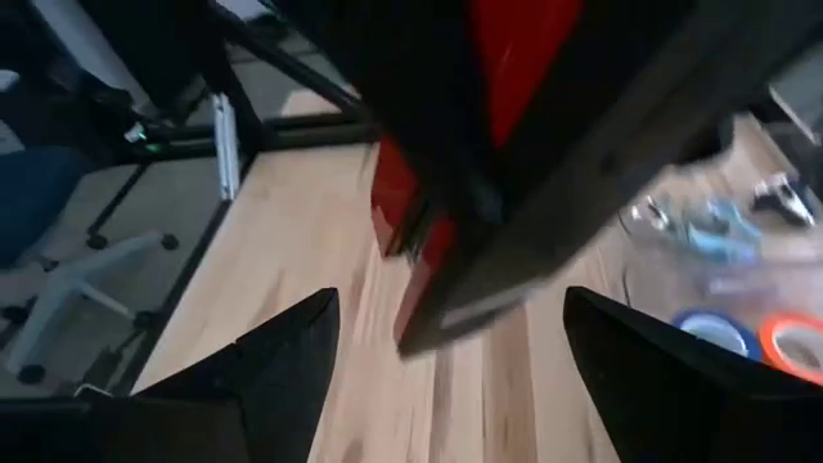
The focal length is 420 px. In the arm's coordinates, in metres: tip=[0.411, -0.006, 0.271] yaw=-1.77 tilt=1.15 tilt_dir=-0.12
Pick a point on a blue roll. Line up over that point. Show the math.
Blue roll: at (704, 322)
Going straight down, the gripper lands at: (457, 303)
Gap right in the picture ≈ 0.177 m
Gap up in the picture ≈ 0.117 m, after correcting for the viewing angle (in raw pixels, the point is below the landing spot)
Picture right, in the arm's axes = (cos(yaw), sin(yaw)) = (cos(-1.77), sin(-1.77)) = (-0.198, -0.980)
Picture up, in the arm's axes = (-sin(yaw), cos(yaw)) = (0.980, -0.198)
Move = gap right · picture right + gap up · picture up = 0.177 · (-0.198, -0.980) + 0.117 · (0.980, -0.198) = (0.080, -0.197) m
Goal = tip + move = (0.411, -0.006) + (0.080, -0.197) = (0.491, -0.203) m
Length of the move = √(0.080² + (-0.197)²) = 0.213 m
Already lined up (within 0.02 m)? 0.213 ≥ 0.02, so no
